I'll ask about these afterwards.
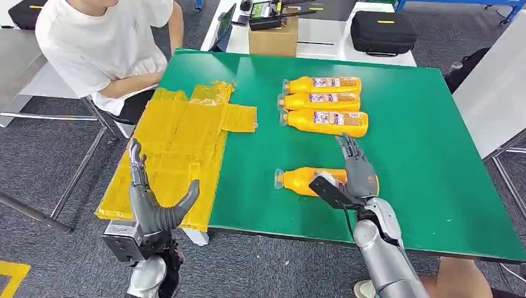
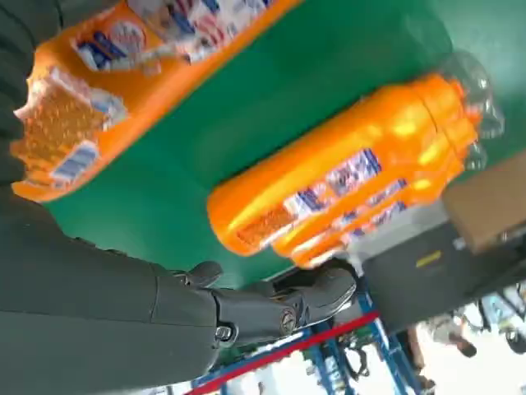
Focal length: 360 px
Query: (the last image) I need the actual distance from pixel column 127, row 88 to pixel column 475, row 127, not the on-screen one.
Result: about 36.4 cm
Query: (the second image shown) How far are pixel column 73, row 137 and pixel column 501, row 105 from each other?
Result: about 48.5 cm
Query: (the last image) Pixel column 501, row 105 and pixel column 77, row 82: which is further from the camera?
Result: pixel column 501, row 105
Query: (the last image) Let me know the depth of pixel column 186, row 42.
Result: about 15.6 cm
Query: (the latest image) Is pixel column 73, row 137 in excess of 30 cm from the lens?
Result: nope
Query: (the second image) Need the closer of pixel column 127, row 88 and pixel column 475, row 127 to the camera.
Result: pixel column 127, row 88
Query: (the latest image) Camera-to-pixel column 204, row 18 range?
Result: about 15.1 cm
